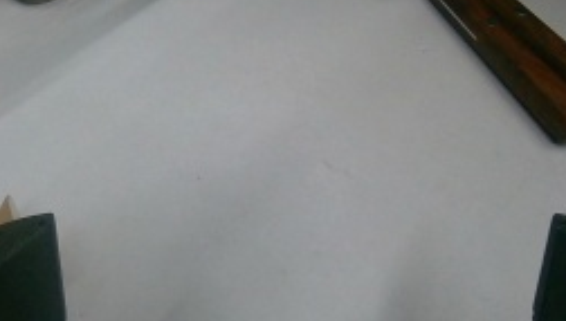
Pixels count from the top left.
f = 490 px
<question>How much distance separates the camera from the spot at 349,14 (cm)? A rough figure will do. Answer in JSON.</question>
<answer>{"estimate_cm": 22}</answer>
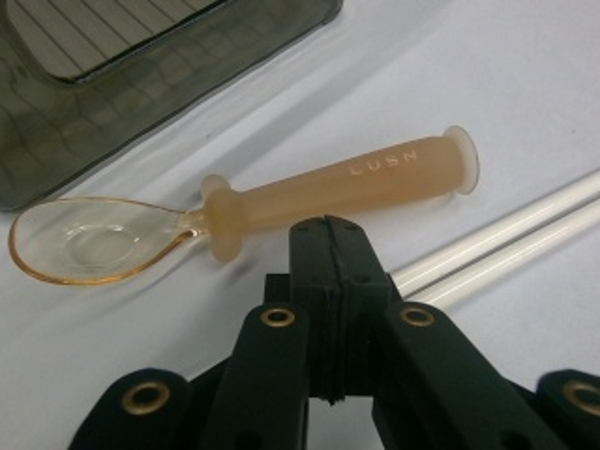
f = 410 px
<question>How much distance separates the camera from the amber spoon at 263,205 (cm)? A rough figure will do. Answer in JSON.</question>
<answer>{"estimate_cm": 12}</answer>
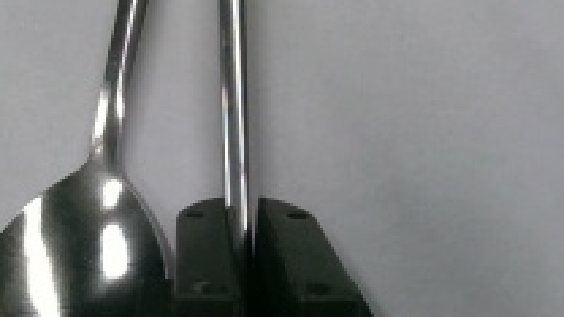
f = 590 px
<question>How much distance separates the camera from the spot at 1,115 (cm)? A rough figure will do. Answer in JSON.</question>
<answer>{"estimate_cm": 12}</answer>
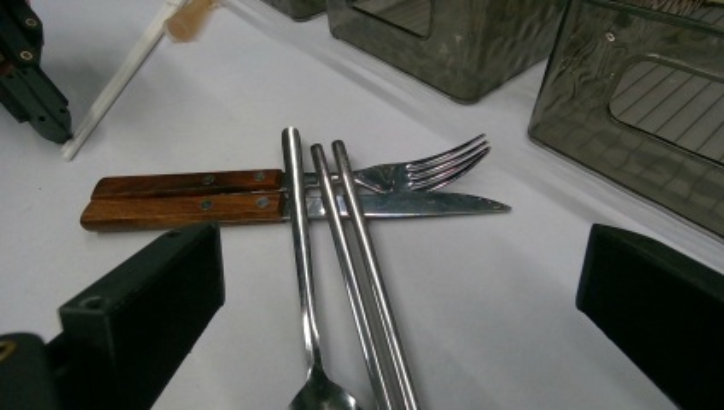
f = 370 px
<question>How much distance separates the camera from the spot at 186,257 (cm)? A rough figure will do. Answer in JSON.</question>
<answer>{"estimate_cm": 7}</answer>
